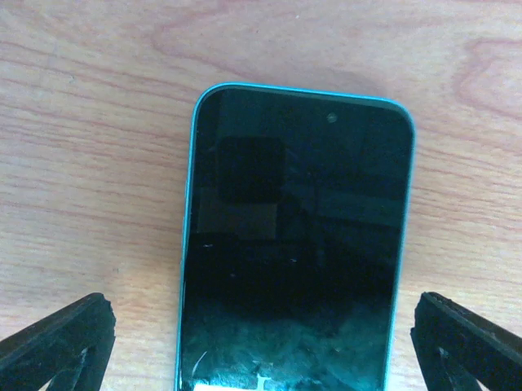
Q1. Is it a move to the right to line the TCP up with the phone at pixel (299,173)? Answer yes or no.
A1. yes

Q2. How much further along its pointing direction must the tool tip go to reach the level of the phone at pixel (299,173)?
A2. 1.1in

